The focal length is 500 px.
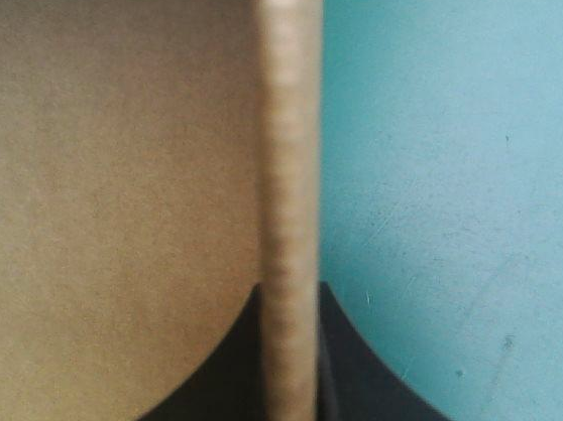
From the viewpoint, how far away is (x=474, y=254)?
1.169 ft

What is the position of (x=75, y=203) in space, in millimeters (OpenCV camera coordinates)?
(-70, -2, 171)

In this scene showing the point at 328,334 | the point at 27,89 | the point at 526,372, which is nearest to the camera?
the point at 328,334

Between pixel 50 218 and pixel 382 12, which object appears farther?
pixel 382 12

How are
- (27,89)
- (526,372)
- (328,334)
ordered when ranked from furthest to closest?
1. (526,372)
2. (27,89)
3. (328,334)

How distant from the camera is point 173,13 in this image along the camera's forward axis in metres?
0.15

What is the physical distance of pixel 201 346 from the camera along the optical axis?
182 millimetres

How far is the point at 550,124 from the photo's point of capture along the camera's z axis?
362 millimetres

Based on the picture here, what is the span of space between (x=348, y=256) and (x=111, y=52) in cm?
26.0

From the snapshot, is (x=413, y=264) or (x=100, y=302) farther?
(x=413, y=264)

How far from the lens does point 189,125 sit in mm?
160

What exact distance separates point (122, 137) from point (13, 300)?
0.07 m

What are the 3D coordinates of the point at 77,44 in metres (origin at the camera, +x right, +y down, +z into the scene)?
(-0.064, -0.052, 0.157)

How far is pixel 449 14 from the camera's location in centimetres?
40.2

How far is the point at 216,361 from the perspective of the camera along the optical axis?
84 mm

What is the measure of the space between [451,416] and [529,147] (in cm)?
19.6

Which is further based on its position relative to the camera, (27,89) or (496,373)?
(496,373)

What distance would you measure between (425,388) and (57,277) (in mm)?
261

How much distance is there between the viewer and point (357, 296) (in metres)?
0.37

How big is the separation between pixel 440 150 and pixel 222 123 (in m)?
0.26

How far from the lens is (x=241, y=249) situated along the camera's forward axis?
168 millimetres

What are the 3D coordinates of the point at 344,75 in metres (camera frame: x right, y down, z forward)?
(0.053, -0.114, 0.414)
